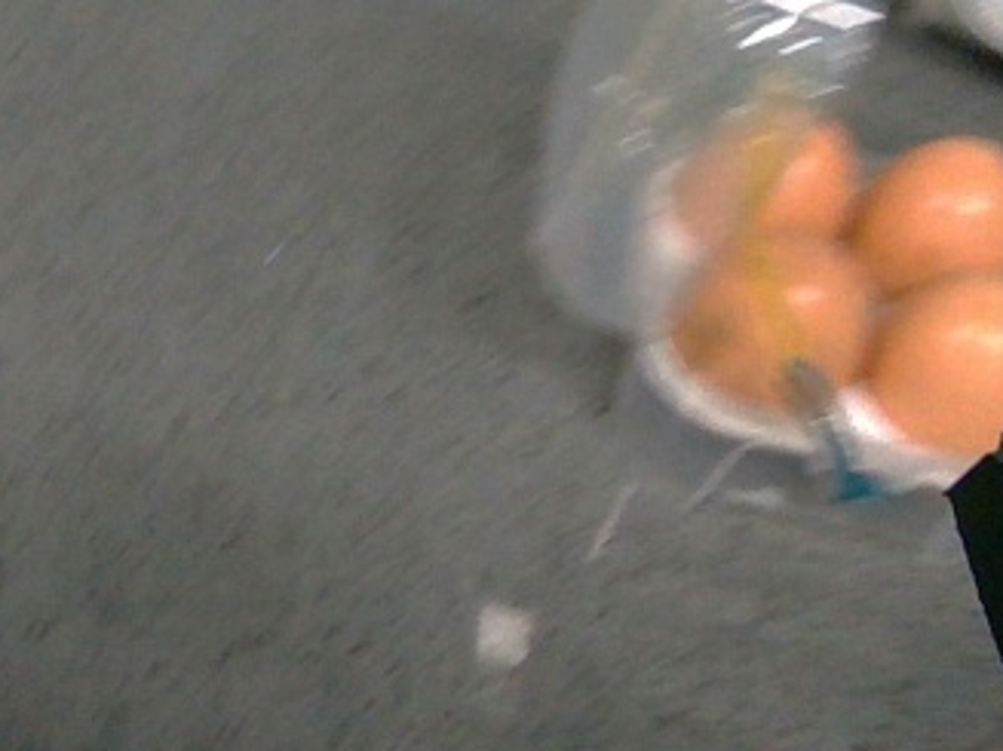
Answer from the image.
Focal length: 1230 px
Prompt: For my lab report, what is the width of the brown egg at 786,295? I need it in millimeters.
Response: Approximately 37 millimeters

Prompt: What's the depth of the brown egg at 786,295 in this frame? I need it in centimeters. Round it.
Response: Approximately 26 centimeters

